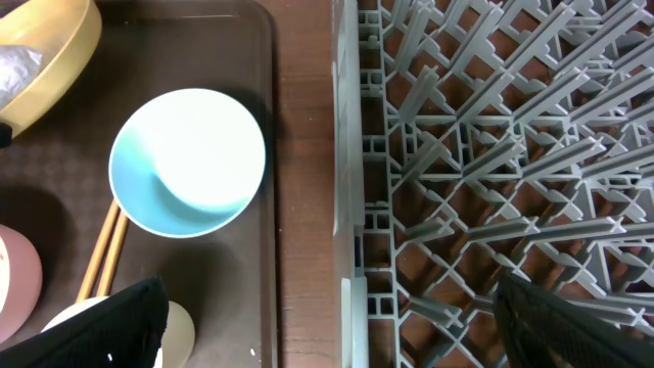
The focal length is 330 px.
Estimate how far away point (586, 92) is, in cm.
30.5
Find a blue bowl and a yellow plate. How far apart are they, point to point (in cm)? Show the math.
Blue bowl: pixel (182, 195), depth: about 28.8 cm
Yellow plate: pixel (55, 26), depth: about 30.4 cm
Difference in the image plane: about 20.0 cm
Depth difference = 30.4 - 28.8 = 1.6 cm
Straight-line distance = sqrt(difference in the image plane^2 + depth difference^2) = sqrt(20.0^2 + 1.6^2) = 20.1 cm
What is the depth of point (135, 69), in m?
0.322
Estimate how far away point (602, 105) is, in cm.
26.7
